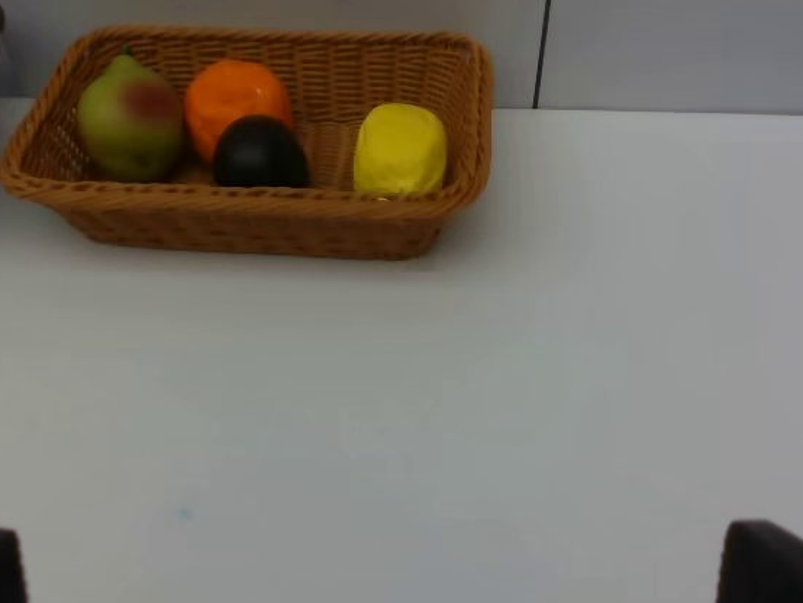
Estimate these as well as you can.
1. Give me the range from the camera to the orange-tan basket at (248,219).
Approximately 20.2in.
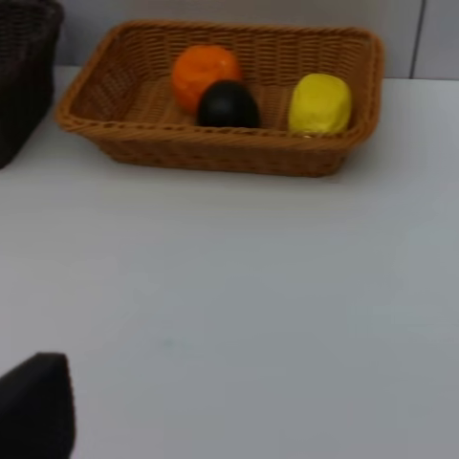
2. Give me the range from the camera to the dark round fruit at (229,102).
Approximately 20.3in.
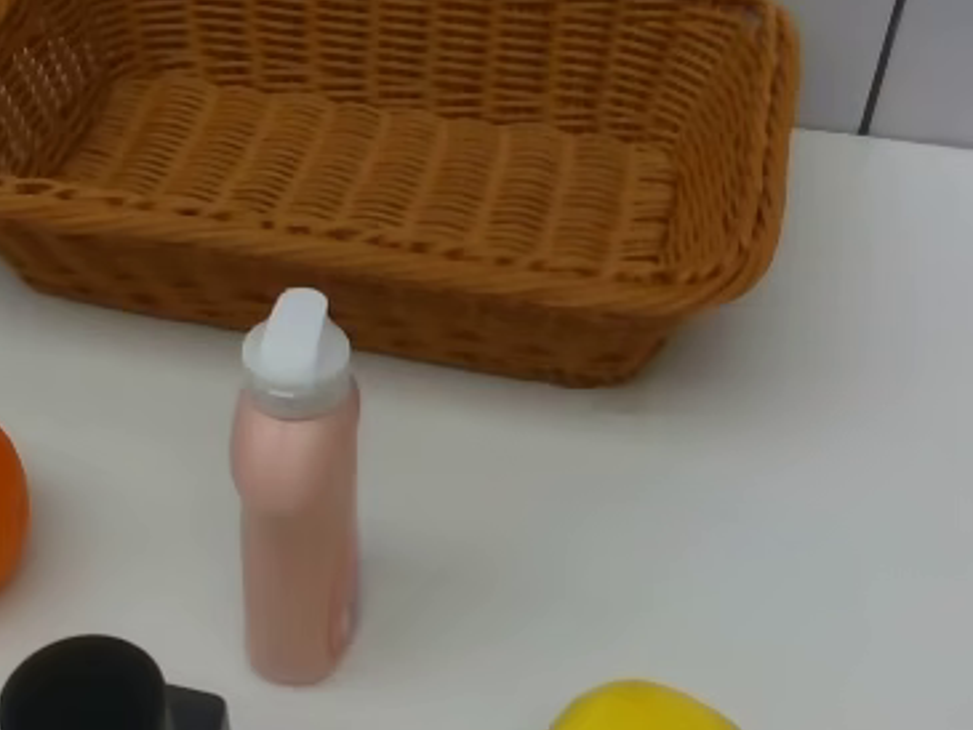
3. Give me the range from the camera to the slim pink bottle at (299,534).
Approximately 16.6in.
